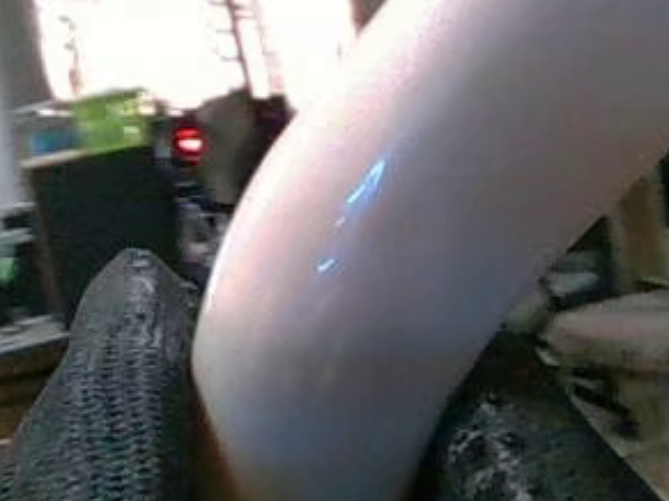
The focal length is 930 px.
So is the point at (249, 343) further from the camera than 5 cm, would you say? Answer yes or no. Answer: yes
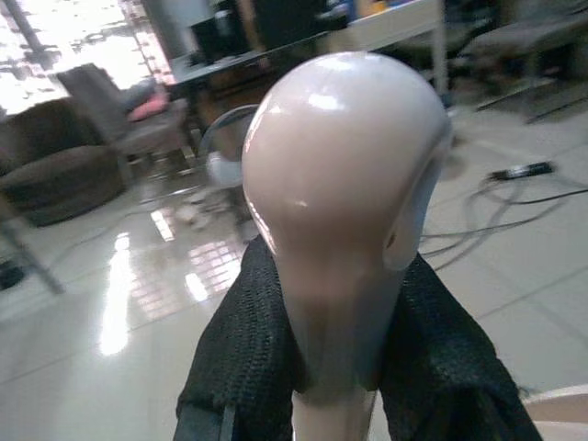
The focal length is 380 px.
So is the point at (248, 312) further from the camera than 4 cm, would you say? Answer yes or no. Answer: yes
